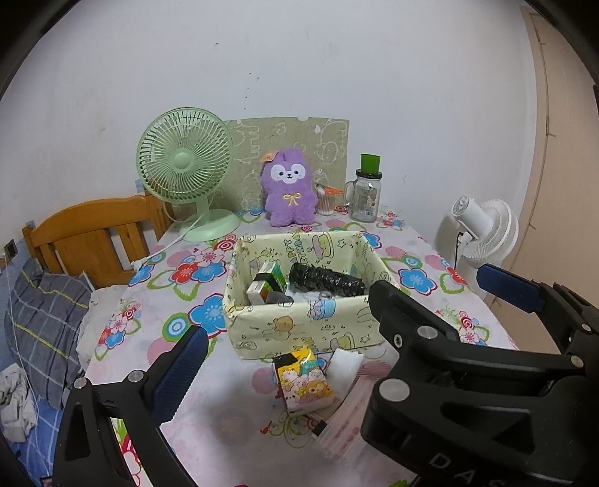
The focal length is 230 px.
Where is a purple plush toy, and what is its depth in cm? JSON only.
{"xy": [285, 178], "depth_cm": 56.1}
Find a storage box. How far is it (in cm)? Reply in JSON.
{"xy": [321, 325], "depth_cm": 23.7}
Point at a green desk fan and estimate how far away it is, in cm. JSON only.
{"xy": [186, 149], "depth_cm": 37.1}
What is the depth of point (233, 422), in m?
0.20
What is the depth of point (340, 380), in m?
0.24
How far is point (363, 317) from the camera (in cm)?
24.4
